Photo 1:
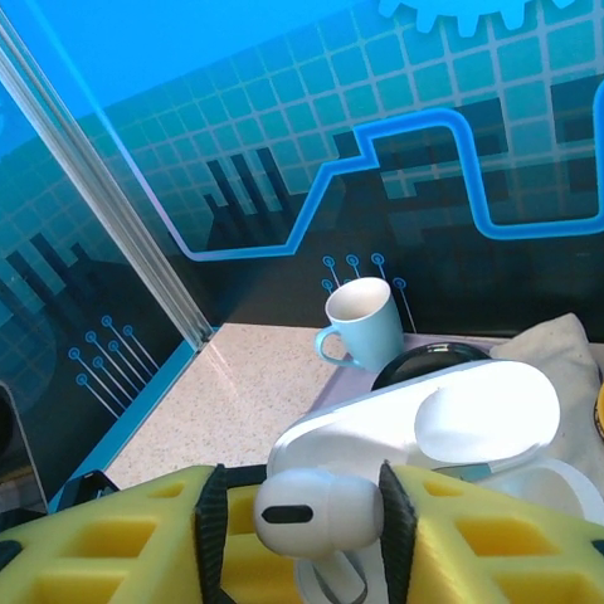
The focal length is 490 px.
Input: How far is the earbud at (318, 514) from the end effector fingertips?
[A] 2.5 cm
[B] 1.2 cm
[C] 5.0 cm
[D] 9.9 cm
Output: [B] 1.2 cm
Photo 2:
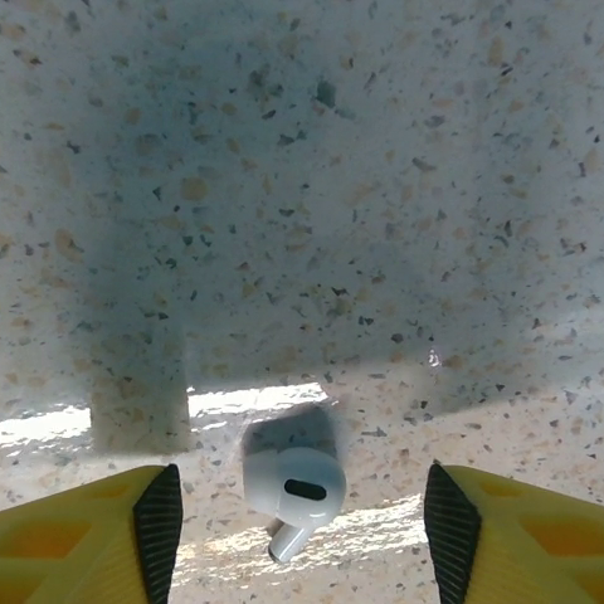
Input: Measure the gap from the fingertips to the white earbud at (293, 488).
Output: 0.5 cm.
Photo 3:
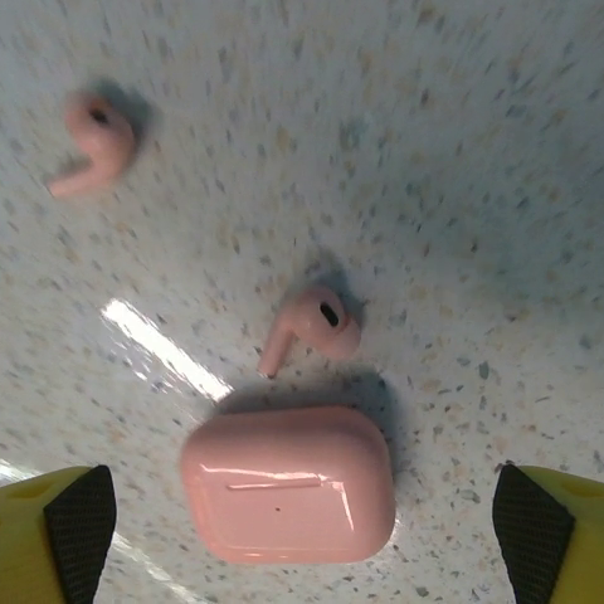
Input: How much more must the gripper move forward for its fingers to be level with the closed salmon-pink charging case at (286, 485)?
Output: 2.8 cm.
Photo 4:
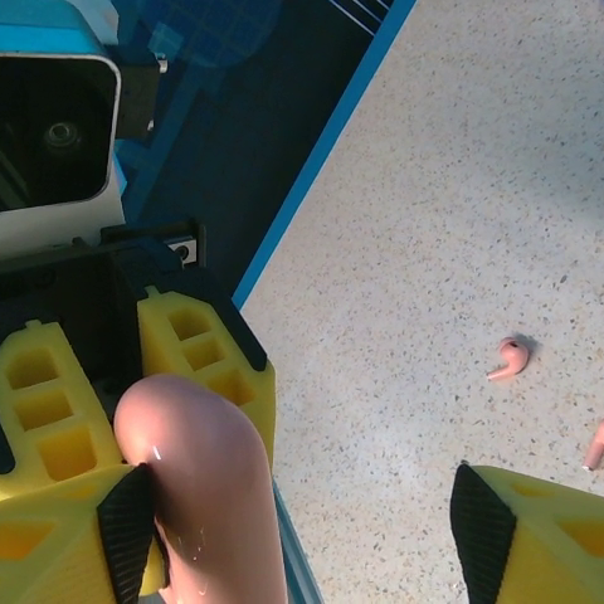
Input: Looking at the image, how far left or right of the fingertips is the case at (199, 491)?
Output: 1.8 cm left.
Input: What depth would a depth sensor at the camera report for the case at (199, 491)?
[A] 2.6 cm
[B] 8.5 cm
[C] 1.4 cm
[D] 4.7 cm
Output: [B] 8.5 cm
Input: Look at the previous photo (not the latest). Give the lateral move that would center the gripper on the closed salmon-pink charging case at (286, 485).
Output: 0.4 cm left.
